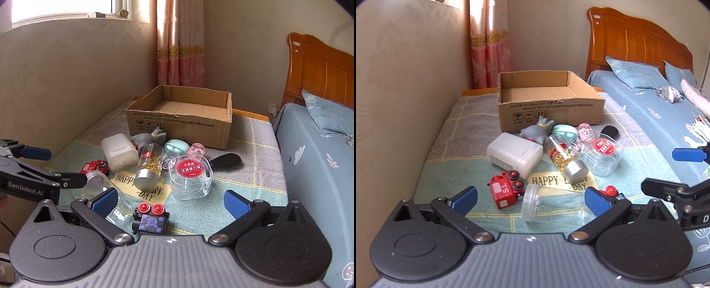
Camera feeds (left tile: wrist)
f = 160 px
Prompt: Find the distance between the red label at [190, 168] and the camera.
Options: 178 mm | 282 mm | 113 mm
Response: 282 mm

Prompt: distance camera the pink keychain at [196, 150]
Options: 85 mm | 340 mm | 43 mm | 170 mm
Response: 340 mm

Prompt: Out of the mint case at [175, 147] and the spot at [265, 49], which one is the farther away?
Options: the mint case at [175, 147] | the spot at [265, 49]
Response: the spot at [265, 49]

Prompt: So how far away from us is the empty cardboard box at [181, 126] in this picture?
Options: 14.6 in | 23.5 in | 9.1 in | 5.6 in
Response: 14.6 in

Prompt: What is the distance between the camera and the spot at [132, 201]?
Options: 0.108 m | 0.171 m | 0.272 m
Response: 0.272 m

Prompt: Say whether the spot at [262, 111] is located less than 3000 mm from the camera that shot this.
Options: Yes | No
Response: Yes

